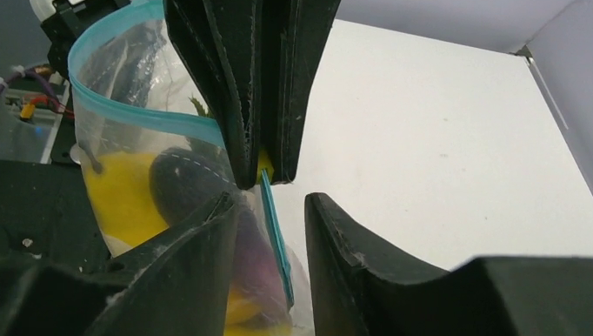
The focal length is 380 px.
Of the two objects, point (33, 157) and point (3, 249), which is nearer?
point (3, 249)

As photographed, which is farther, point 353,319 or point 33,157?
point 33,157

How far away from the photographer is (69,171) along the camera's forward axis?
39.4 cm

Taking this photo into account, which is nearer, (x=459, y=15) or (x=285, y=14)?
(x=285, y=14)

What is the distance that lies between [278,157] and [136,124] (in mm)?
64

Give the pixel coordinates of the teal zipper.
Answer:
(276,236)

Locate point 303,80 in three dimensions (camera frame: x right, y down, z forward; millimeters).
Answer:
(2, -31, 132)

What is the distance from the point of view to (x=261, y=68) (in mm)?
128

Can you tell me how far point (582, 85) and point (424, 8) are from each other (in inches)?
12.38

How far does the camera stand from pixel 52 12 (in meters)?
0.31

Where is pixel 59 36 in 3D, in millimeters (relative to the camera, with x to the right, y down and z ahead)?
(-215, -119, 321)

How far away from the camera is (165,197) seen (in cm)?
17.4

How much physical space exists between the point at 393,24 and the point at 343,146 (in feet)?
1.16

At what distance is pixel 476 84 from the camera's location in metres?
0.68

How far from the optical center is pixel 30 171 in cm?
38.1

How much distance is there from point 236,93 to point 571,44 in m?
0.82

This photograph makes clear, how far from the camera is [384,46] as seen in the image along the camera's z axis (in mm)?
664

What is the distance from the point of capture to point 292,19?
0.387 feet
